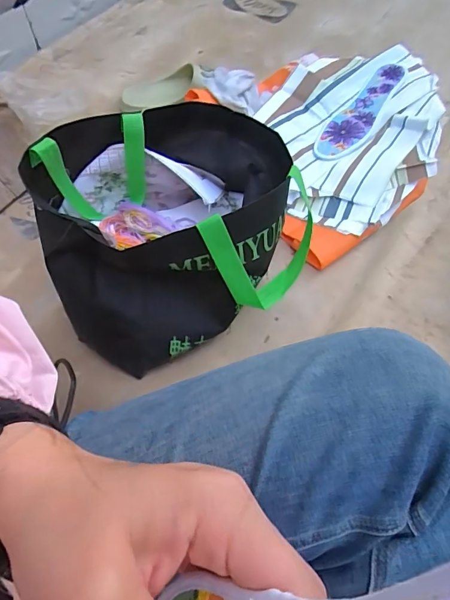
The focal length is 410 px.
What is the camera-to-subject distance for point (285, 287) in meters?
0.48

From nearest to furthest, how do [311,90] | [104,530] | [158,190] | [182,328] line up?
[104,530], [182,328], [158,190], [311,90]

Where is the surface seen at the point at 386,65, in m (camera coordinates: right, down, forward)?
(0.288, -0.418, 0.740)

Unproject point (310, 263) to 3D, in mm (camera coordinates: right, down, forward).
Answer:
(124, -52, 601)

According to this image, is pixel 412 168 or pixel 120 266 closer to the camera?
pixel 120 266

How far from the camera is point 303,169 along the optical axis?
26.41 inches

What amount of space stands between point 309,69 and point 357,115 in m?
0.15

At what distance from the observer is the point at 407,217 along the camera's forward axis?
2.597 ft

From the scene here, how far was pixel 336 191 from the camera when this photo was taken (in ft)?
2.10

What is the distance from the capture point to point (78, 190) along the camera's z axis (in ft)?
1.65

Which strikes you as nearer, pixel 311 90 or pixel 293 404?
pixel 293 404

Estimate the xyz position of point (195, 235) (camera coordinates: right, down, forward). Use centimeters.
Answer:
(-2.8, -6.1, 39.6)

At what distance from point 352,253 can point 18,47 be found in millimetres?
776

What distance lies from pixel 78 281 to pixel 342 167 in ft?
1.44

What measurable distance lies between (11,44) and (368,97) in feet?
2.30

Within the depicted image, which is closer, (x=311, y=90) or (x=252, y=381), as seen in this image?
(x=252, y=381)

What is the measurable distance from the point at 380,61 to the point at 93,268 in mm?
654

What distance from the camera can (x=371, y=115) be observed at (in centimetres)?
69.1

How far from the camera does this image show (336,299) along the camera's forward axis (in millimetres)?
590

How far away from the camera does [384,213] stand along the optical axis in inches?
24.08

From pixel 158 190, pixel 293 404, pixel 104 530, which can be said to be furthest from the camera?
pixel 158 190

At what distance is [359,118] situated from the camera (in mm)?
693

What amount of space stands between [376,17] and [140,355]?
3.377 feet
